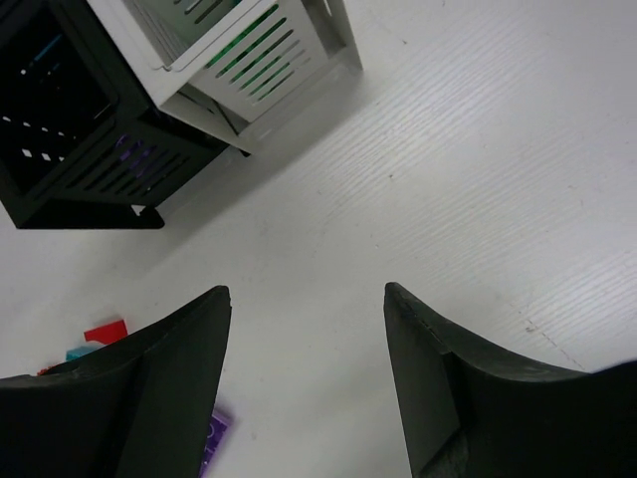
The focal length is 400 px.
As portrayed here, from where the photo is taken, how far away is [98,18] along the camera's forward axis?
203mm

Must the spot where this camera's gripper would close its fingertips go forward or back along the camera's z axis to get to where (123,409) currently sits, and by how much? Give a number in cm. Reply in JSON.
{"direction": "back", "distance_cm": 8.0}

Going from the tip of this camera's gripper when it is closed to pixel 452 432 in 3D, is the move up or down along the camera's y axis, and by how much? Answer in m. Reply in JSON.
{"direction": "down", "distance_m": 0.016}

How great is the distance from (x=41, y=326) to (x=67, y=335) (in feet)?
0.104

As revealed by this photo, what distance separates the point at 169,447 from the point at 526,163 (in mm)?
276

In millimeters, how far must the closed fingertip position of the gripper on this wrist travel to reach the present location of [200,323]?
47

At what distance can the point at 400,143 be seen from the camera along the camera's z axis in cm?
29.3

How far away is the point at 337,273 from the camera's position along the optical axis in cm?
30.8

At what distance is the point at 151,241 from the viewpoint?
34.6cm

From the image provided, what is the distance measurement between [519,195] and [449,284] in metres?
0.079

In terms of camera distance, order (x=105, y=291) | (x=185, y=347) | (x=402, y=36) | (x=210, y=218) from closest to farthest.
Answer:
1. (x=185, y=347)
2. (x=402, y=36)
3. (x=210, y=218)
4. (x=105, y=291)

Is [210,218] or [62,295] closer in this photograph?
[210,218]

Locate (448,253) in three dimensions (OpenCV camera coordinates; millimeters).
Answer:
(94, 8, 288)

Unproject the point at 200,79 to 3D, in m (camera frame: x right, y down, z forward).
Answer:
(-0.063, -0.085, 0.204)

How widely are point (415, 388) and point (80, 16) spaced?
9.38 inches

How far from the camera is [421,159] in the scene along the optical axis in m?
0.290

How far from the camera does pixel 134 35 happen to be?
19.4 centimetres

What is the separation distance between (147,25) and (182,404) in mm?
201

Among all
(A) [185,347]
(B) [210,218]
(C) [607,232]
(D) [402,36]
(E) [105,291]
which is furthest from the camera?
(E) [105,291]

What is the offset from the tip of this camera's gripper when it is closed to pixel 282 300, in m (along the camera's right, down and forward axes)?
(-0.026, 0.028, 0.170)

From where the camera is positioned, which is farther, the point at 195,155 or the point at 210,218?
the point at 210,218

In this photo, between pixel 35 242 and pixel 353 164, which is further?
pixel 35 242

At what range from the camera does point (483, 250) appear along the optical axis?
0.926ft

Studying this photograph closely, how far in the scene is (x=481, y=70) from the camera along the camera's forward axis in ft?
0.913

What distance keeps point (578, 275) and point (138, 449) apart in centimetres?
28.8

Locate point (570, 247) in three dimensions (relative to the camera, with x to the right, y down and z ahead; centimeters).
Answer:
(17.3, 0.4, 26.9)

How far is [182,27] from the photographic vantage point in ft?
0.888
